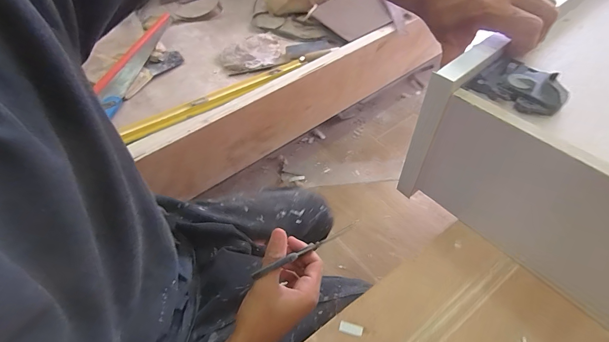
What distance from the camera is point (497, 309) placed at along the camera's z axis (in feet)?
1.02

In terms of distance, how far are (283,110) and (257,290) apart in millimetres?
561

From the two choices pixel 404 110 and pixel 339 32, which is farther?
pixel 404 110

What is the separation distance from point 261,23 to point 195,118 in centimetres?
45.0

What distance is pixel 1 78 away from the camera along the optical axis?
0.19 metres

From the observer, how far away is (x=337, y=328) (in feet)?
1.01

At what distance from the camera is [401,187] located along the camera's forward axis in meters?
0.43

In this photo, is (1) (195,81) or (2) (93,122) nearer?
(2) (93,122)

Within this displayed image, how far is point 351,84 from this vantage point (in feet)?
2.95

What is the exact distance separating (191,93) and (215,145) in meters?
0.18

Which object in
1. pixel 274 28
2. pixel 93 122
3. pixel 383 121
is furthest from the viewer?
pixel 383 121

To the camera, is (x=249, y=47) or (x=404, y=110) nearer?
(x=249, y=47)

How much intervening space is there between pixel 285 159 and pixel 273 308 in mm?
799

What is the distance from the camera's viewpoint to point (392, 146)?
1.16 m

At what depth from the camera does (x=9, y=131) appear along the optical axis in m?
0.18

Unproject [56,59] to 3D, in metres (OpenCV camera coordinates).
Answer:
(-0.162, -0.073, 0.207)

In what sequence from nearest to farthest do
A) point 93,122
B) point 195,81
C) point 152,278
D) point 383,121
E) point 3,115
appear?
point 3,115 → point 93,122 → point 152,278 → point 195,81 → point 383,121

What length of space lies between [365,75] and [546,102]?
0.68 meters

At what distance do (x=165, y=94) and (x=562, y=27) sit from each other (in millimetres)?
784

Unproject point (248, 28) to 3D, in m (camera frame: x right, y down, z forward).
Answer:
(-0.171, -0.437, 0.972)

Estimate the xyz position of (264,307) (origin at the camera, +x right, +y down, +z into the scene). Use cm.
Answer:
(-4.2, 14.1, 32.9)

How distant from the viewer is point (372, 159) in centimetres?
111.8

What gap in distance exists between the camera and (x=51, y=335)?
209mm
